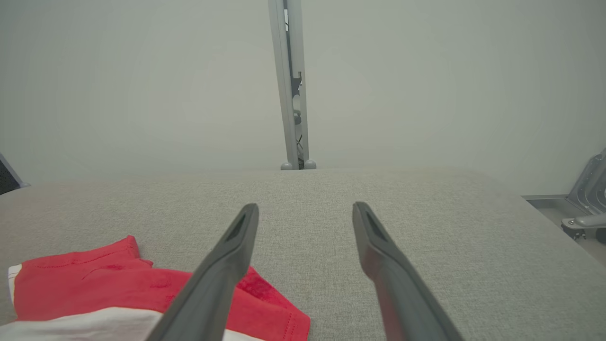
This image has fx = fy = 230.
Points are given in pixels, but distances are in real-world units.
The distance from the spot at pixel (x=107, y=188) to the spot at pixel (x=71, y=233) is 14.6 centimeters.
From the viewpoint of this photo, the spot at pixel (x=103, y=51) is 58.6 centimeters away.
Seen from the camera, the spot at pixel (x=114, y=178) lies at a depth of 78.3 centimeters.
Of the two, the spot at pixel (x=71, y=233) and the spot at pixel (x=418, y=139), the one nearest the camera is the spot at pixel (x=71, y=233).
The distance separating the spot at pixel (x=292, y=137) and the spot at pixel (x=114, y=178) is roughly 62.6 centimeters.
